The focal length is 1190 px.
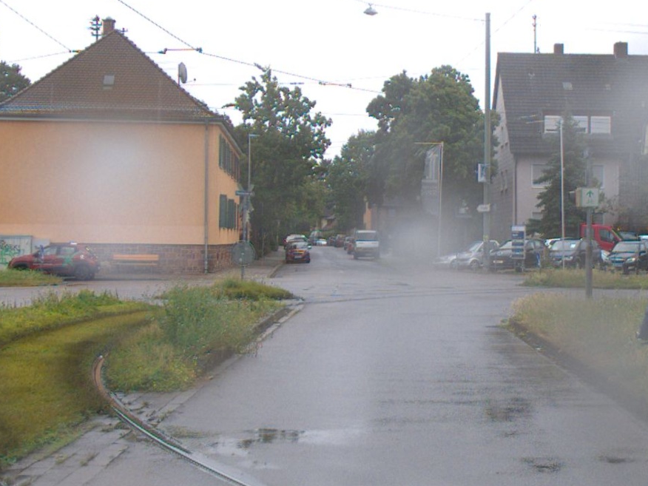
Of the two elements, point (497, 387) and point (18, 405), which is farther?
point (497, 387)

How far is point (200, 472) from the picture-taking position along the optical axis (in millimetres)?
8002

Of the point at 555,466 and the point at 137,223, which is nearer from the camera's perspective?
the point at 555,466

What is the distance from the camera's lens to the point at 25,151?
54.9m

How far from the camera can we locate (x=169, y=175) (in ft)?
180

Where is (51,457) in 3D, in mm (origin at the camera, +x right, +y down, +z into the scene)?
(-1911, 1438, 8609)

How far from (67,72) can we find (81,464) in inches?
1974

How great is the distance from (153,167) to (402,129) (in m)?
22.2

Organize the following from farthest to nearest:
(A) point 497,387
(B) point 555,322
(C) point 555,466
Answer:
(B) point 555,322, (A) point 497,387, (C) point 555,466

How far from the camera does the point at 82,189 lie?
54909mm

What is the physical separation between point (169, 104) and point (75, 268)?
9344 mm

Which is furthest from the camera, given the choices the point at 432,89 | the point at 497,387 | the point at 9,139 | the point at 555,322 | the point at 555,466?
the point at 432,89

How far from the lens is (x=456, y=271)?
59.8 meters

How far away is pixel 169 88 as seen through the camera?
184 feet

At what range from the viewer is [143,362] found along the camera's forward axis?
1378cm

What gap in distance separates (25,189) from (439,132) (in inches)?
1016

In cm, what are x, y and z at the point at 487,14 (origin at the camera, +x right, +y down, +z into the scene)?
(787, -1047, 5678)

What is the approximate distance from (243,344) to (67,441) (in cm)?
687

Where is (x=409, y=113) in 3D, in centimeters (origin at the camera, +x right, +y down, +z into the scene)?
(557, -801, 7737)

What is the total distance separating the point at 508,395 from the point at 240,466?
4.40 meters

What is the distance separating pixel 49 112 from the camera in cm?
5491

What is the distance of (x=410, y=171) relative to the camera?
73.6m

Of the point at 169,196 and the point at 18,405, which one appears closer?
the point at 18,405
